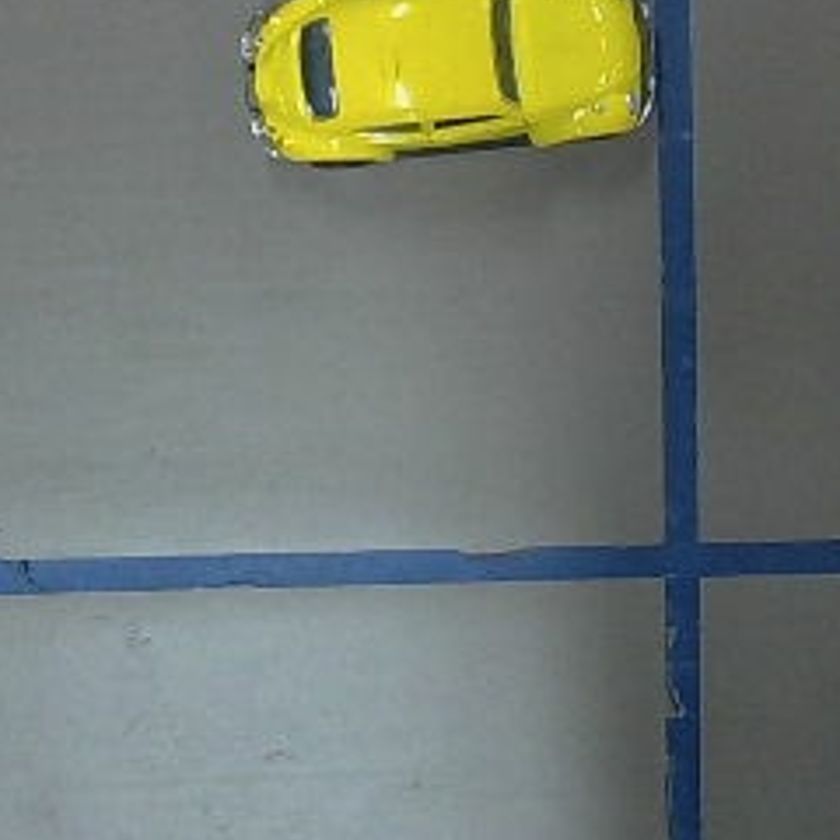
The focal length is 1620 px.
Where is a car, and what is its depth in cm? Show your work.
Pixel: (365, 75)
Endpoints: (246, 88), (649, 43)
Size in the image = √((649 - 246)² + (88 - 43)²) = 406 px
True size ≈ 11.0 cm
Depth = focal length × true size / size in the image = 1620 × 11.0 / 406 = 43.9 cm
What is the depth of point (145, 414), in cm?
46.6
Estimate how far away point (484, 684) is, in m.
0.47
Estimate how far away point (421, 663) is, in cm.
47.2
